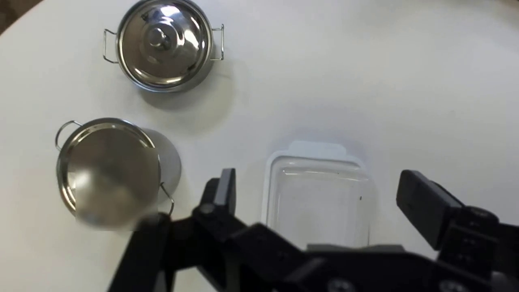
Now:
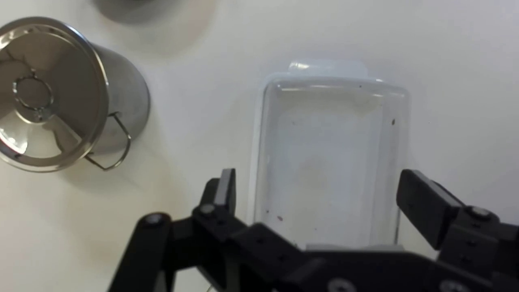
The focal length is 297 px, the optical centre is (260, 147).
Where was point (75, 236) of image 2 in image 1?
hidden
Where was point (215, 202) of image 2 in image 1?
on the gripper
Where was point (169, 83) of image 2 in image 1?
[197, 155]
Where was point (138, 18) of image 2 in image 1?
[176, 105]
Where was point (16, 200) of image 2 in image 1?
[66, 245]
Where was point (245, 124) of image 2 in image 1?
[255, 188]
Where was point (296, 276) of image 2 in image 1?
on the gripper
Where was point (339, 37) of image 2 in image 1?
[326, 126]
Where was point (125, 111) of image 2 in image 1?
[168, 181]
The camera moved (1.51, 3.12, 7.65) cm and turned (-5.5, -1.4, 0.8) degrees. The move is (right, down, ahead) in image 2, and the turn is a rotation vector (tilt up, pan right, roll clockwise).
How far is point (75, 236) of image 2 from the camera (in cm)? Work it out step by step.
Same point in image 1: hidden, so can't triangulate
Estimated depth ≈ 26.6 cm
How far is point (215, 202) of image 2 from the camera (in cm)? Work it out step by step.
Same point in image 1: it moves with the camera, so can't triangulate
Estimated depth ≈ 12.3 cm
